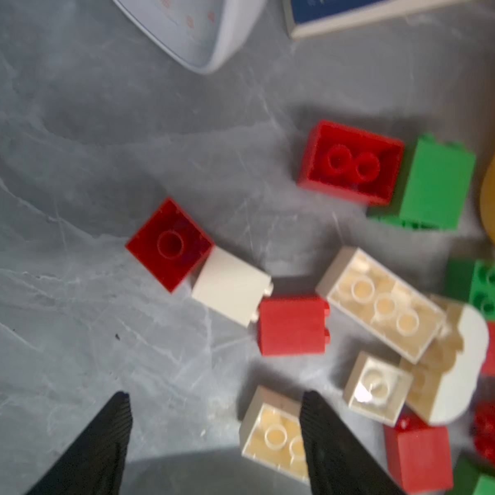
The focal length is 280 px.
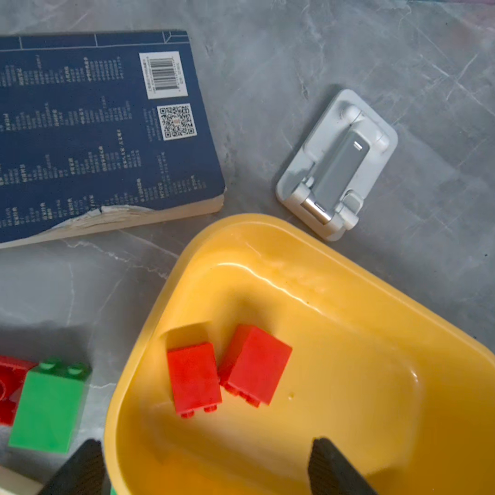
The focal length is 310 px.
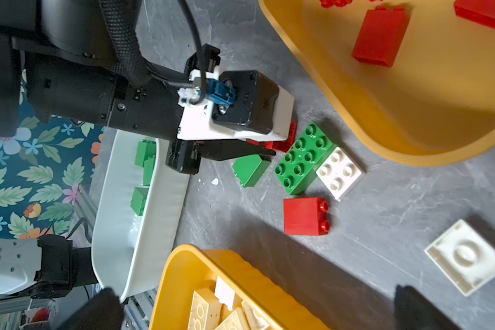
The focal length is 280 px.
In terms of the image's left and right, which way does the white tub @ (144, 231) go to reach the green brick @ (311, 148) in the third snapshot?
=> right
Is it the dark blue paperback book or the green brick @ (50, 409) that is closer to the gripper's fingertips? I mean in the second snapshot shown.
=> green brick
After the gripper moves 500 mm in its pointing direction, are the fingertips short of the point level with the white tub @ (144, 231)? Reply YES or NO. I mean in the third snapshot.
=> NO
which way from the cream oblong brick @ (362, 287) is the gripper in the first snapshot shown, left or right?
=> left
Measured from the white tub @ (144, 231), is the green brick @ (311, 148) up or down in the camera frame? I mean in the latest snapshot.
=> up
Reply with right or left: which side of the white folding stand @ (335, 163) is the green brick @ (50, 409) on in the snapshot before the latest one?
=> left
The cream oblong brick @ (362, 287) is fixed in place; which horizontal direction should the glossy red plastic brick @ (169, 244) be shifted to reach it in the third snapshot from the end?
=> right
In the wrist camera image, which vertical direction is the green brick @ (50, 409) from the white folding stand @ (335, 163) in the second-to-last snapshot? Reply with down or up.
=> down
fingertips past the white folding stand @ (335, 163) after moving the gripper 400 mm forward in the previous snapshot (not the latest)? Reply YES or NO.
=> YES
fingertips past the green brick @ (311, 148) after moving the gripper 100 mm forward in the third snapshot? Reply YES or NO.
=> NO
